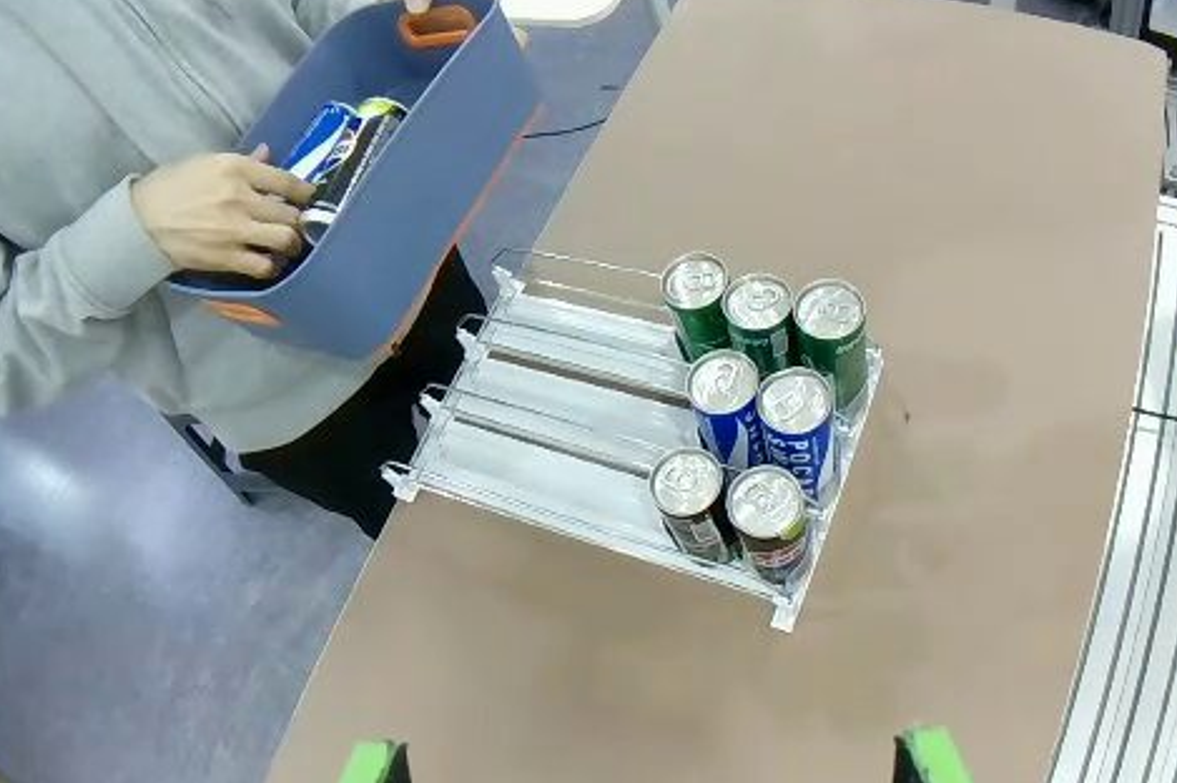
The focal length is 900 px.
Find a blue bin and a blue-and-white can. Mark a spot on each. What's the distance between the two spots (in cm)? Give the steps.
Blue bin: at (455, 63), depth ≈ 57.3 cm
Blue-and-white can: at (794, 400), depth ≈ 60.3 cm
Gap across the image ≈ 33.0 cm
Depth gap = 60.3 - 57.3 = 3.0 cm
Straight-line distance = sqrt(gap across the image^2 + depth gap^2) = sqrt(33.0^2 + 3.0^2) = 33.1 cm
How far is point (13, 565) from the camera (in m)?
2.049
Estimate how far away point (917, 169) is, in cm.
84.1
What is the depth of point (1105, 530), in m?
0.661
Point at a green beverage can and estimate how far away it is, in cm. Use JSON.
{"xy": [761, 299], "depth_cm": 64.3}
